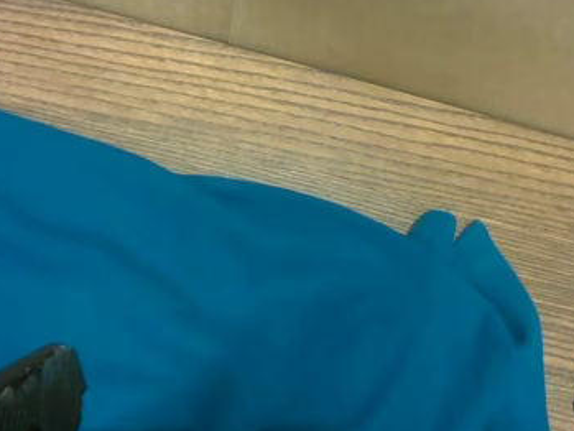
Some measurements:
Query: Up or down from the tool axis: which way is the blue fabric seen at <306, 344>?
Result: down
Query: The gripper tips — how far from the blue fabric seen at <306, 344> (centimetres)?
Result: 20.8cm
